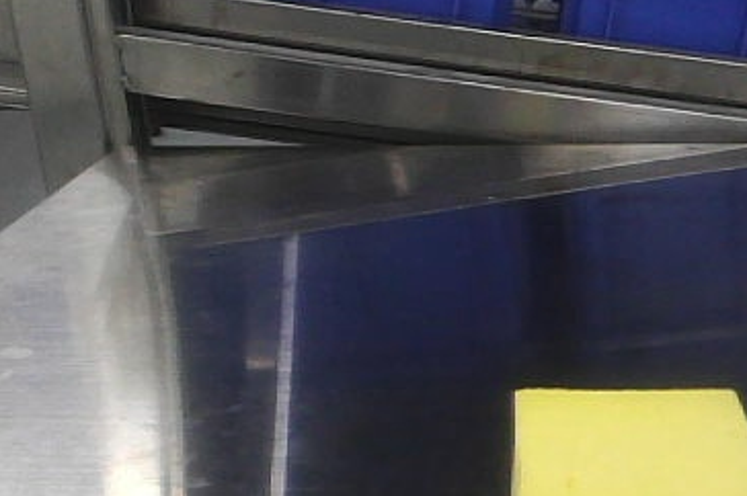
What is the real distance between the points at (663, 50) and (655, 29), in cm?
1.6
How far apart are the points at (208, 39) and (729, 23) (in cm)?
37.6
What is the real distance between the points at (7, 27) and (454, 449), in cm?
56.0
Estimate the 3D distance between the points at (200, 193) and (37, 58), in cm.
13.7
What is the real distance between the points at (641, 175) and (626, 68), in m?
0.08
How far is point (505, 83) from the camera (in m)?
0.72
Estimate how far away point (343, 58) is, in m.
0.72
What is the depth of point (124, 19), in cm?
70.4
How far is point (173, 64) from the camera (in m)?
0.68
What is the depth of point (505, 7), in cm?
75.8
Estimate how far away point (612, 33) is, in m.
0.74
